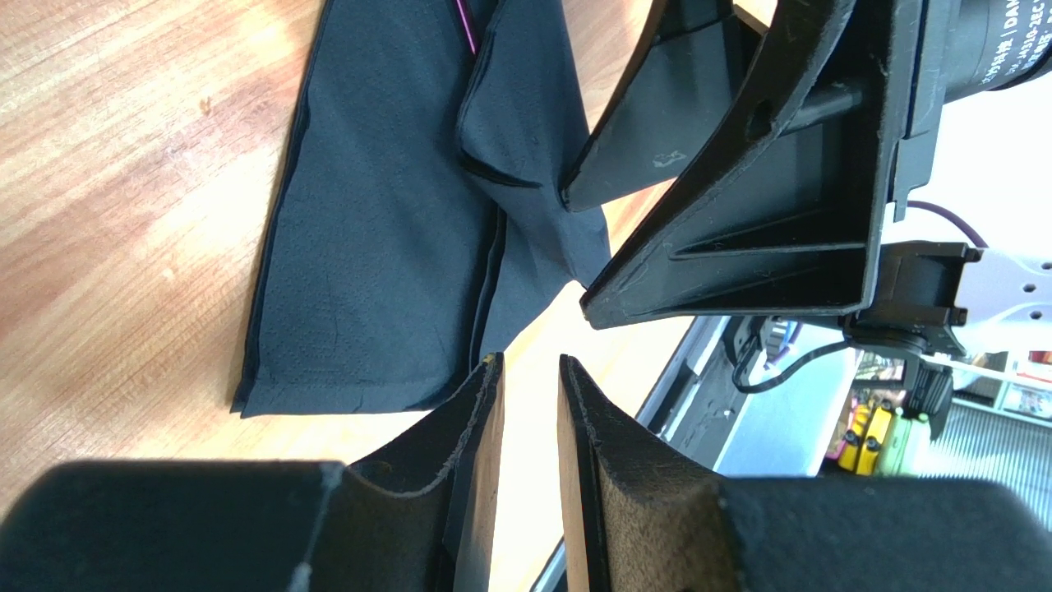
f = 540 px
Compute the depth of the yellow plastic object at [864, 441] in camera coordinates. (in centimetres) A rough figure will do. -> 359
